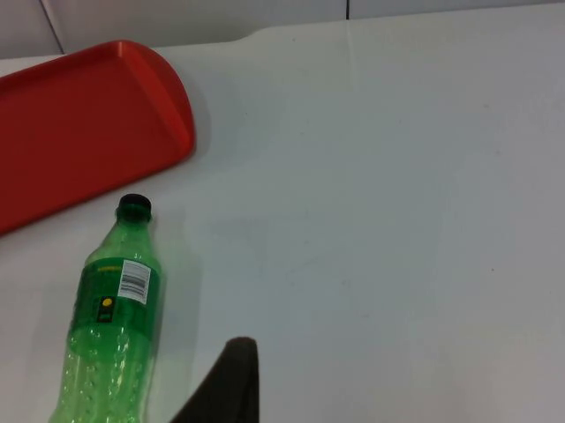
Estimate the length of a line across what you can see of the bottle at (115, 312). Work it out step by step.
Actual size: about 5.8 cm
Edges: (75, 304), (154, 321)
Size in the image = sqrt((154 - 75)^2 + (321 - 304)^2) = 81 px
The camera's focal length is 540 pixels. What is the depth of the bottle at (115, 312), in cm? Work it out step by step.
Depth = focal length * actual size / size in the image = 540 * 5.8 / 81 = 38.7 cm
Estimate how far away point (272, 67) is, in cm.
67.2
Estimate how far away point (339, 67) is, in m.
0.66
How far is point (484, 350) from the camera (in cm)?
41.4
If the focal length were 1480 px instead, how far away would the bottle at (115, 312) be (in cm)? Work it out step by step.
Depth = focal length * actual size / size in the image = 1480 * 5.8 / 81 = 106.0 cm
